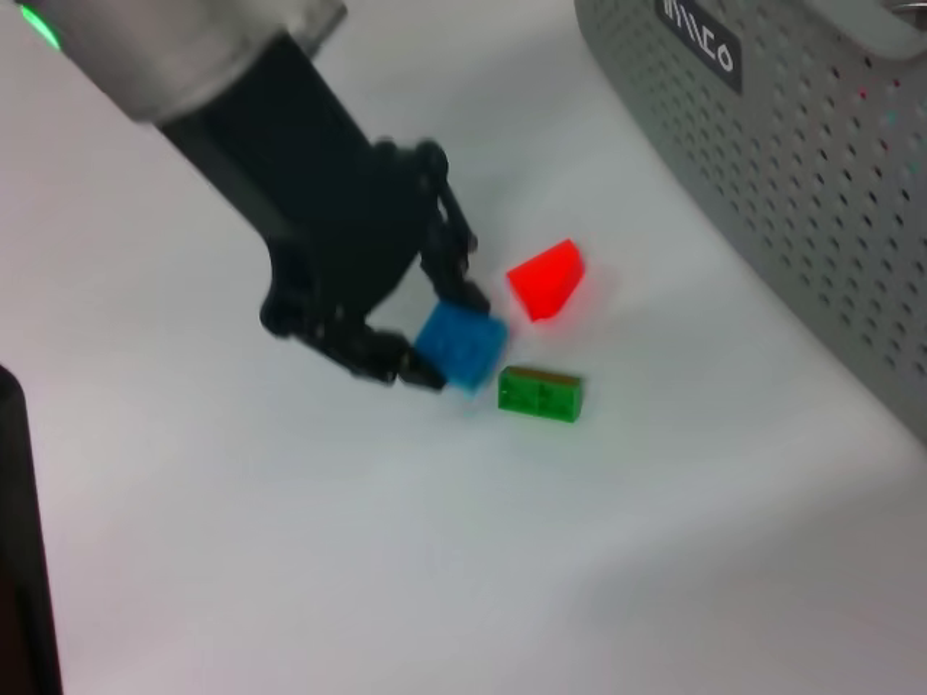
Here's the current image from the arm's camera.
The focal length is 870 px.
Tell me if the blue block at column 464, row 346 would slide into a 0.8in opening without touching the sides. no
